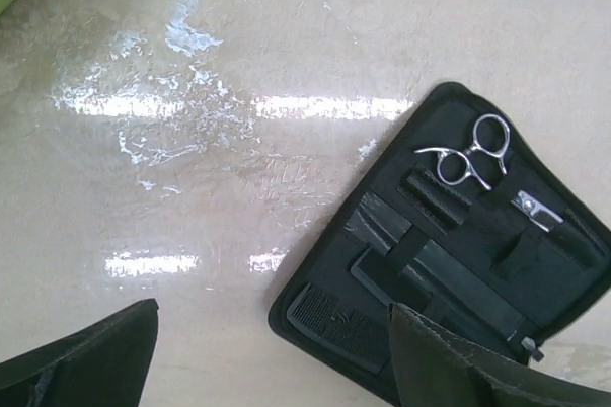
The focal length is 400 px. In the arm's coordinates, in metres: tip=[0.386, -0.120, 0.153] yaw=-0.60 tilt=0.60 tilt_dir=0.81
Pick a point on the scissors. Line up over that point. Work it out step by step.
Scissors: pixel (533, 208)
Where the gripper would land: (257, 230)
Offset right in the picture ~ 0.203 m
Offset up in the picture ~ 0.017 m
Picture right, in the arm's axes = (cos(yaw), sin(yaw)) = (cos(-0.60), sin(-0.60)) = (0.825, -0.565)
Picture up, in the arm's axes = (-sin(yaw), cos(yaw)) = (0.565, 0.825)
Move = offset right * picture right + offset up * picture up = 0.203 * (0.825, -0.565) + 0.017 * (0.565, 0.825) = (0.177, -0.101) m
Goal = tip + move = (0.386, -0.120) + (0.177, -0.101) = (0.563, -0.221) m
Distance to move = sqrt(0.177**2 + (-0.101)**2) = 0.204 m
Lined up already (within 0.02 m)? 0.204 >= 0.02, so no
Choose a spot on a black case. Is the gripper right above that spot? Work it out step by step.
Black case: pixel (454, 253)
Where the gripper would land: (257, 230)
Offset right in the picture ~ 0.148 m
Offset up in the picture ~ -0.019 m
Picture right, in the arm's axes = (cos(yaw), sin(yaw)) = (cos(-0.60), sin(-0.60)) = (0.825, -0.565)
Picture up, in the arm's axes = (-sin(yaw), cos(yaw)) = (0.565, 0.825)
Move = offset right * picture right + offset up * picture up = 0.148 * (0.825, -0.565) + (-0.019) * (0.565, 0.825) = (0.111, -0.099) m
Goal = tip + move = (0.386, -0.120) + (0.111, -0.099) = (0.497, -0.219) m
Distance to move = sqrt(0.111**2 + (-0.099)**2) = 0.149 m
Lined up (within 0.02 m)? 0.149 >= 0.02, so no
